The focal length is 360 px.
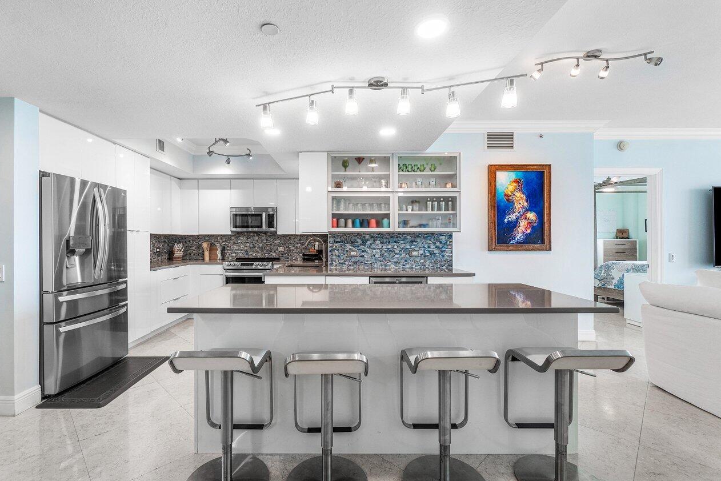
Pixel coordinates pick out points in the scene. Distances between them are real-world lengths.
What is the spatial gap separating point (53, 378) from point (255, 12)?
125 inches

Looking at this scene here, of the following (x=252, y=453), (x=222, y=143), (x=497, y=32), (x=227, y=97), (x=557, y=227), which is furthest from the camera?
(x=222, y=143)

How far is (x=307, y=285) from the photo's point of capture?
9.42ft

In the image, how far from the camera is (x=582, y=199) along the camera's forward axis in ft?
14.5

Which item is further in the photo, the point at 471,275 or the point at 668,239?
the point at 668,239

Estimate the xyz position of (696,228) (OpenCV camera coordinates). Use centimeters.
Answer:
(455, -17, 483)

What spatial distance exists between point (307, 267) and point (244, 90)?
2.67 meters

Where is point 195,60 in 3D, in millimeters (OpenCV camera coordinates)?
(-970, -1055, 2101)

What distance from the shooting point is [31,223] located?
9.09 feet

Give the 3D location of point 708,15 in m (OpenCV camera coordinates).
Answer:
(2.27, -1.47, 2.34)

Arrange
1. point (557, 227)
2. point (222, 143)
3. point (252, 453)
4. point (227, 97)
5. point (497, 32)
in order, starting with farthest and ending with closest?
point (222, 143), point (557, 227), point (227, 97), point (252, 453), point (497, 32)

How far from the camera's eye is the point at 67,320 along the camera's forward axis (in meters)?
2.97

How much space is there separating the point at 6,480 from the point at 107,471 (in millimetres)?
497

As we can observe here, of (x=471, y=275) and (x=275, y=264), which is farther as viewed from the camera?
(x=275, y=264)

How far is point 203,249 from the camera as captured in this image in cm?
608

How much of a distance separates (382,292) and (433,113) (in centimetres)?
156

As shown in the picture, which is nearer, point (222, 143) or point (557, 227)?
point (557, 227)

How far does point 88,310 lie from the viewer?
126 inches

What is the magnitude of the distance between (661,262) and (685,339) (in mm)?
2611

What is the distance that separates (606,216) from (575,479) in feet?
31.8

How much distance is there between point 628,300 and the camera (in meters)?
5.31

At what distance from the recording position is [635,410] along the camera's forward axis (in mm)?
2683

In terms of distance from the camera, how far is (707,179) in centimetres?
486
